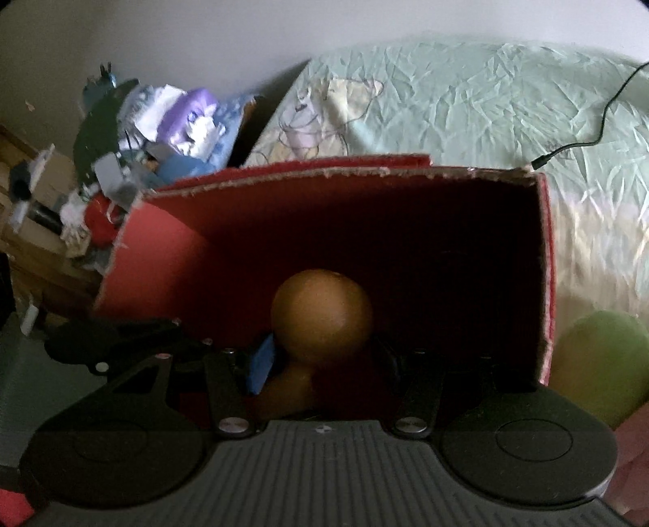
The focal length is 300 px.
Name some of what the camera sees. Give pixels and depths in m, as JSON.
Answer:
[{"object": "bed", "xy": [467, 101], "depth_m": 0.292}, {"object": "gourd", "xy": [323, 314], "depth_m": 0.121}, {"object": "box", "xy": [544, 259], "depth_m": 0.086}]

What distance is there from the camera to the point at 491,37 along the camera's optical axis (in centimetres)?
31.5

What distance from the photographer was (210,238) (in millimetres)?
298

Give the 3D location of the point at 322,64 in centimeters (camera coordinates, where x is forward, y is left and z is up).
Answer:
(44.9, 0.0, 35.0)

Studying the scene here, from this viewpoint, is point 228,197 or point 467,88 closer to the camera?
point 228,197

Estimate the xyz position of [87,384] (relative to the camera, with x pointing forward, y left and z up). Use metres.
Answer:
(0.096, 0.106, -0.055)

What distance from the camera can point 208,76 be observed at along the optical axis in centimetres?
59.0

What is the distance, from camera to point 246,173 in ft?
0.559

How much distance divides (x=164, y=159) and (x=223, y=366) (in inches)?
22.76

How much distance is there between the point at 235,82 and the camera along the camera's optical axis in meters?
0.595

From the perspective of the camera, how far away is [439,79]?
1.062ft

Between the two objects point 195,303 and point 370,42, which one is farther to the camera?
point 370,42

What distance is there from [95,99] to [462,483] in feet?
3.540

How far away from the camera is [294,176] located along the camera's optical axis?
15.2 cm

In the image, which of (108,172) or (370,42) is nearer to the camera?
(370,42)

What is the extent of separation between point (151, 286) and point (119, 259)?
0.045 m

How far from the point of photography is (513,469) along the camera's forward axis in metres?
0.037

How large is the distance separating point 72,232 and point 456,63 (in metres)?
0.914
